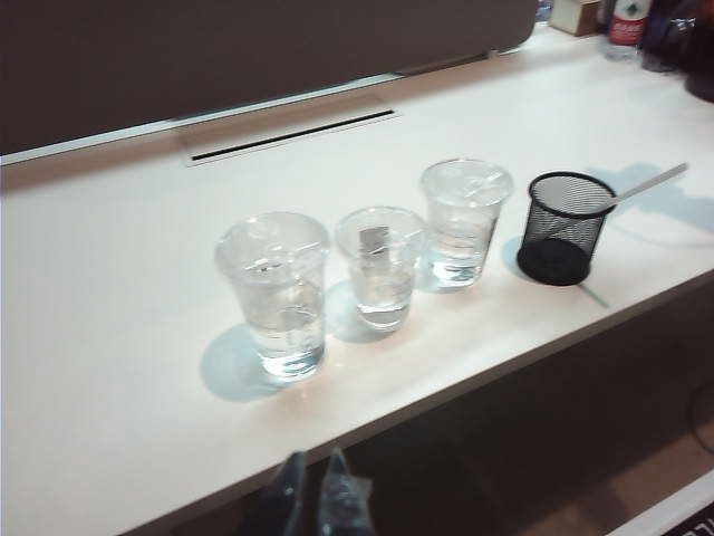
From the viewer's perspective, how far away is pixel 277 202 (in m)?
0.73

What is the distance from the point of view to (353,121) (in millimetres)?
926

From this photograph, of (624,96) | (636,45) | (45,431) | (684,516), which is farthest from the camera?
(636,45)

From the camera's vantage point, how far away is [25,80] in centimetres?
76.9

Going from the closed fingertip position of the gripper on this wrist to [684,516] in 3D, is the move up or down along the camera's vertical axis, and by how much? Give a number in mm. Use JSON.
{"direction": "down", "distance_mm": 148}

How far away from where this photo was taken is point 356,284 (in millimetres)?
499

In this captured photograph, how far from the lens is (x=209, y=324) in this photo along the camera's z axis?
1.824ft

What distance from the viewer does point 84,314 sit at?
0.57 metres

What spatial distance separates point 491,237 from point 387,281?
0.15 meters

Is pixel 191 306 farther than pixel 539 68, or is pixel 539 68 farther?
pixel 539 68

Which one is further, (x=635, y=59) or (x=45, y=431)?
(x=635, y=59)

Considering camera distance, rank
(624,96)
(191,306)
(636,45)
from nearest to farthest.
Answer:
(191,306) < (624,96) < (636,45)

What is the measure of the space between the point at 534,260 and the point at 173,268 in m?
0.44

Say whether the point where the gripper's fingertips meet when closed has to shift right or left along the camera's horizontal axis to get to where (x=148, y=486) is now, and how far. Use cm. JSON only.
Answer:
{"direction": "left", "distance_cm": 17.1}

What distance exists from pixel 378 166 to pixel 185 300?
37.1cm

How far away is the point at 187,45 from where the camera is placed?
2.746 ft

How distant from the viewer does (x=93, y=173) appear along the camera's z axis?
2.650 feet

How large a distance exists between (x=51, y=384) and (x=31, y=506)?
0.13m

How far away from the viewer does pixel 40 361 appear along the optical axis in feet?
1.72

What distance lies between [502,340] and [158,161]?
62.3 centimetres

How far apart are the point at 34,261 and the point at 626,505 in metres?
1.20

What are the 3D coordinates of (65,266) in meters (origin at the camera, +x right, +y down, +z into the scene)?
(-0.378, -0.004, 0.639)

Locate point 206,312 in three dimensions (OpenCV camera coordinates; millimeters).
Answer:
(-180, 48, 571)

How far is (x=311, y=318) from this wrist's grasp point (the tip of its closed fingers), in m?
0.36

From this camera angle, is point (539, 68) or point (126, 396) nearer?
point (126, 396)

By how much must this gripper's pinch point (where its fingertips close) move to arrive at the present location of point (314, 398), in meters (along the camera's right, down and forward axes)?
(-0.041, 0.084, 0.386)

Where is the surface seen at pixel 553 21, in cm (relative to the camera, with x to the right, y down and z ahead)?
(47.2, -62.3, 128.3)
